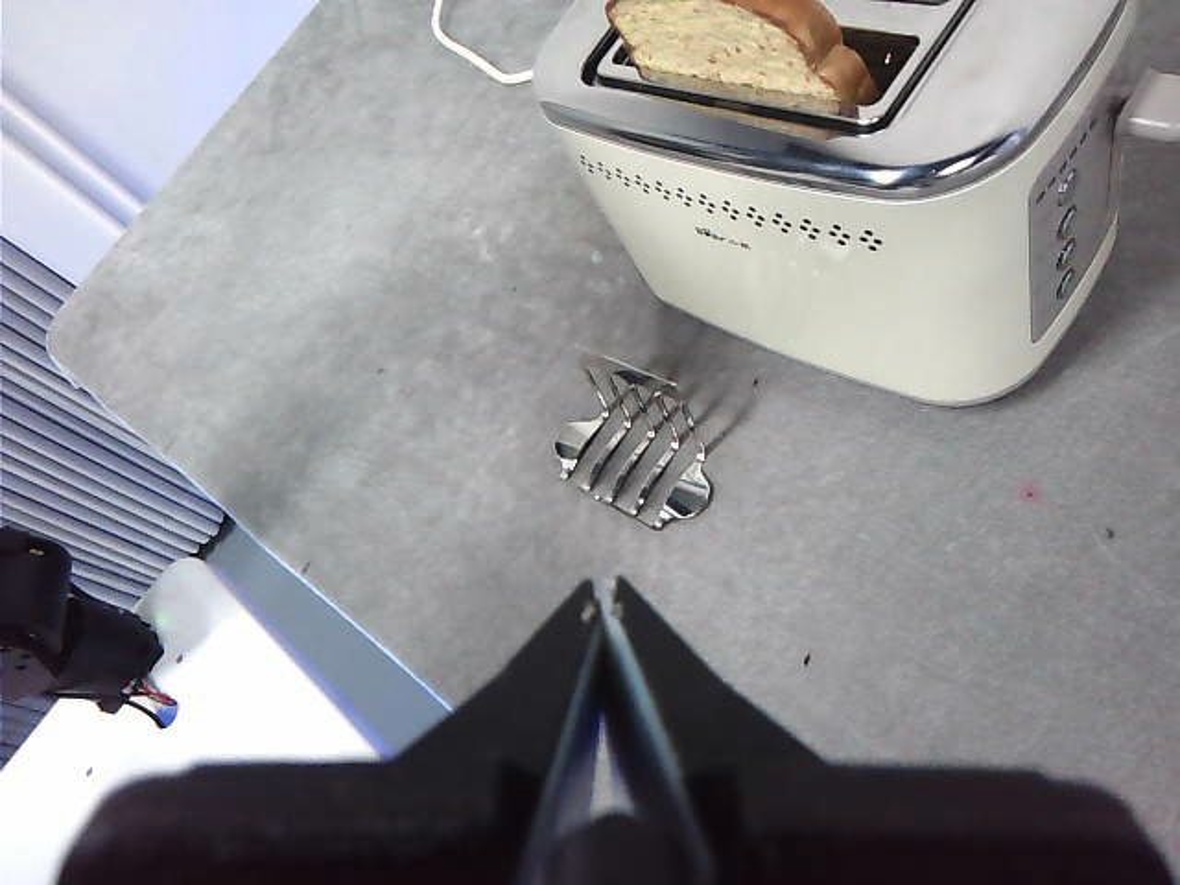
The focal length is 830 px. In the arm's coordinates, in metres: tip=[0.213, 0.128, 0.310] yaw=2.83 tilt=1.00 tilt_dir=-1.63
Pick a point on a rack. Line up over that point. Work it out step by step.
Rack: at (635, 447)
Where the gripper would land: (851, 873)
Gap right in the picture ≈ -0.093 m
Gap up in the picture ≈ 0.234 m
Picture right, in the arm's axes = (cos(yaw), sin(yaw)) = (cos(2.83), sin(2.83)) = (-0.952, 0.307)
Picture up, in the arm's axes = (-sin(yaw), cos(yaw)) = (-0.307, -0.952)
Move = gap right × picture right + gap up × picture up = -0.093 × (-0.952, 0.307) + 0.234 × (-0.307, -0.952) = (0.017, -0.251) m
Target = tip + move = (0.213, 0.128) + (0.017, -0.251) = (0.230, -0.123) m
Length of the move = √(0.017² + (-0.251)²) = 0.252 m
Already lined up (within 0.02 m)? 0.252 ≥ 0.02, so no
